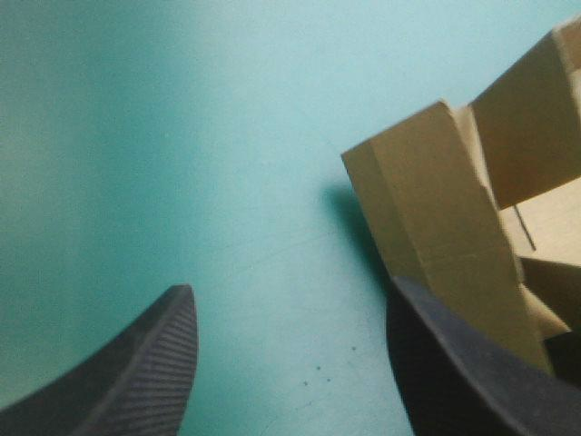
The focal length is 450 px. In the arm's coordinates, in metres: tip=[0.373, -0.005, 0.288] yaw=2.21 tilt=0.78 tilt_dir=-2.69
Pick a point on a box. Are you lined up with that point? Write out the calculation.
Box: at (427, 199)
Where the gripper would land if lowered straight down: (237, 359)
Offset right in the picture ≈ 0.111 m
Offset up in the picture ≈ 0.088 m
Picture right, in the arm's axes = (cos(yaw), sin(yaw)) = (cos(2.21), sin(2.21)) = (-0.597, 0.803)
Picture up, in the arm's axes = (-sin(yaw), cos(yaw)) = (-0.803, -0.597)
Move = offset right × picture right + offset up × picture up = 0.111 × (-0.597, 0.803) + 0.088 × (-0.803, -0.597) = (-0.137, 0.037) m
Goal = tip + move = (0.373, -0.005) + (-0.137, 0.037) = (0.236, 0.032) m
Length of the move = √((-0.137)² + 0.037²) = 0.142 m
Lined up (within 0.02 m)? 0.142 ≥ 0.02, so no
